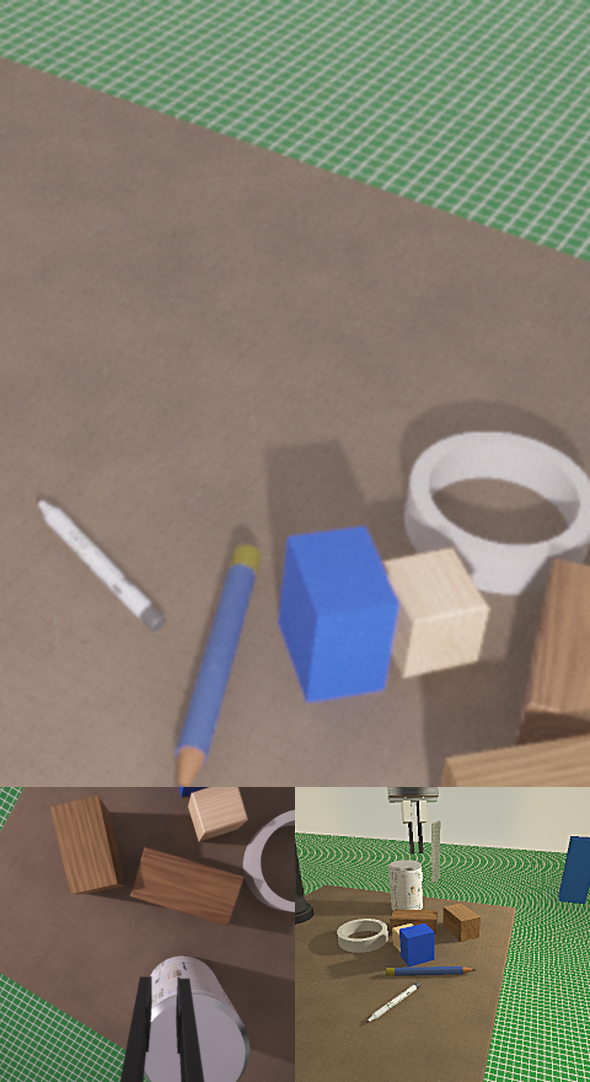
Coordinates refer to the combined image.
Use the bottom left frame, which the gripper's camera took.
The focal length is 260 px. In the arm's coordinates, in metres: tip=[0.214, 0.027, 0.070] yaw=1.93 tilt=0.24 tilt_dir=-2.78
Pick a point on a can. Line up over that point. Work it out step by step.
Can: at (212, 1028)
Spot straight below the gripper: (165, 942)
Gap right in the picture ≈ 0.030 m
Gap up in the picture ≈ -0.033 m
Picture right, in the arm's axes = (cos(yaw), sin(yaw)) = (cos(1.93), sin(1.93)) = (-0.352, 0.936)
Picture up, in the arm's axes = (-sin(yaw), cos(yaw)) = (-0.936, -0.352)
Move = gap right × picture right + gap up × picture up = 0.030 × (-0.352, 0.936) + (-0.033) × (-0.936, -0.352) = (0.020, 0.040) m
Goal = tip + move = (0.214, 0.027) + (0.020, 0.040) = (0.234, 0.067) m
Length of the move = √(0.020² + 0.040²) = 0.045 m
Lined up already (within 0.02 m)? 0.045 ≥ 0.02, so no
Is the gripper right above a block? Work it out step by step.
Block: at (187, 886)
Spot straight below the gripper: (165, 942)
Gap right in the picture ≈ 0.018 m
Gap up in the picture ≈ 0.059 m
Picture right, in the arm's axes = (cos(yaw), sin(yaw)) = (cos(1.93), sin(1.93)) = (-0.352, 0.936)
Picture up, in the arm's axes = (-sin(yaw), cos(yaw)) = (-0.936, -0.352)
Move = gap right × picture right + gap up × picture up = 0.018 × (-0.352, 0.936) + 0.059 × (-0.936, -0.352) = (-0.062, -0.004) m
Goal = tip + move = (0.214, 0.027) + (-0.062, -0.004) = (0.152, 0.023) m
Length of the move = √((-0.062)² + (-0.004)²) = 0.062 m
Lined up (within 0.02 m)? 0.062 ≥ 0.02, so no
